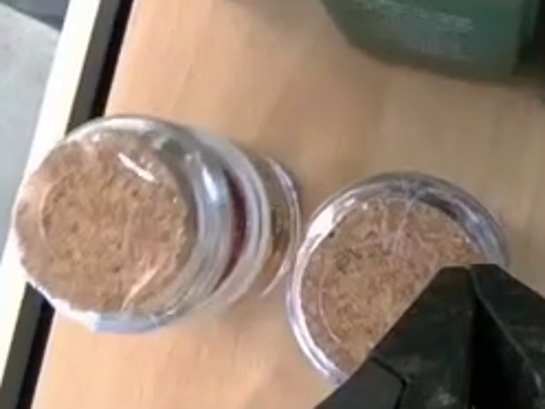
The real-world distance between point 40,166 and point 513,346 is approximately 8.5 cm.
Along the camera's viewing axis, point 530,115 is 15.7 cm out.
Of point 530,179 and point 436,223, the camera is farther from point 530,179.
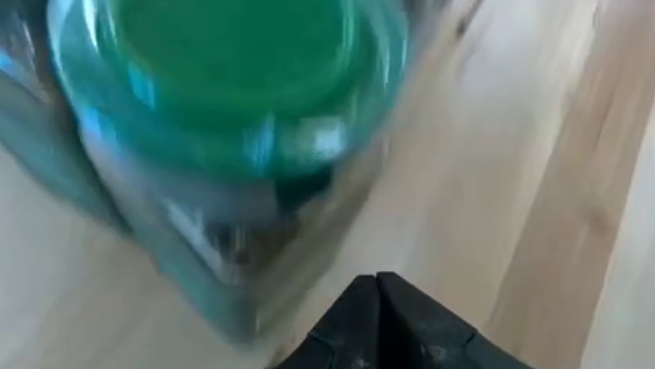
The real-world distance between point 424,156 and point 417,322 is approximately 16.8 cm.
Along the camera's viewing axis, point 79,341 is 13.7 cm out.
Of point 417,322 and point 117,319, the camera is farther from point 117,319.
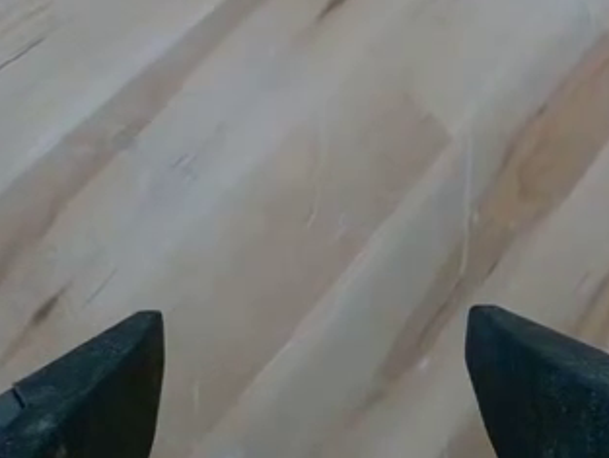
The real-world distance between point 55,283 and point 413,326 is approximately 11.0 cm.
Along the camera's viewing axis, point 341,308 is 19.7 cm out.
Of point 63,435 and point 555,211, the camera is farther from point 555,211.
